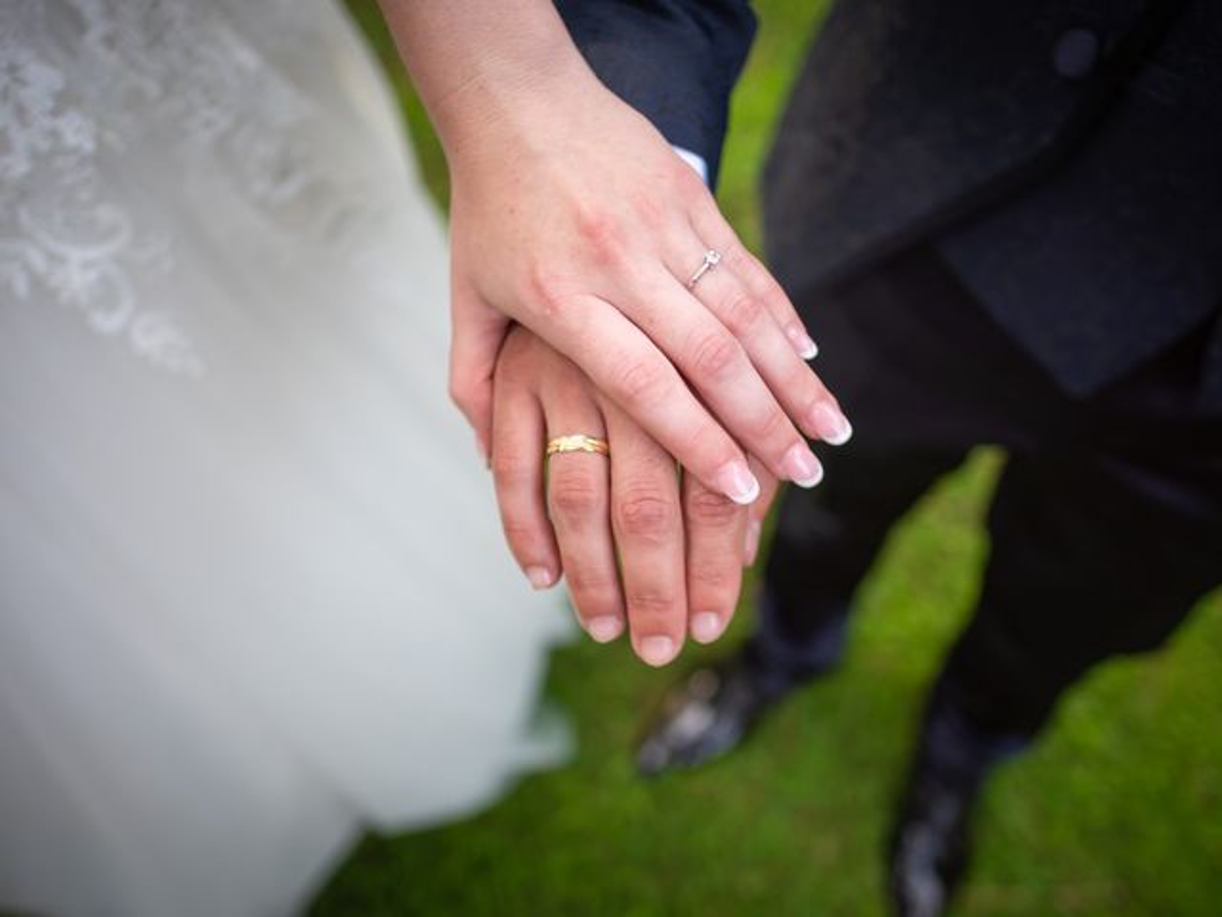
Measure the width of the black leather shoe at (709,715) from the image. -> 0.4 ft.
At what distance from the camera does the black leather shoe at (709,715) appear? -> 4.4 ft.
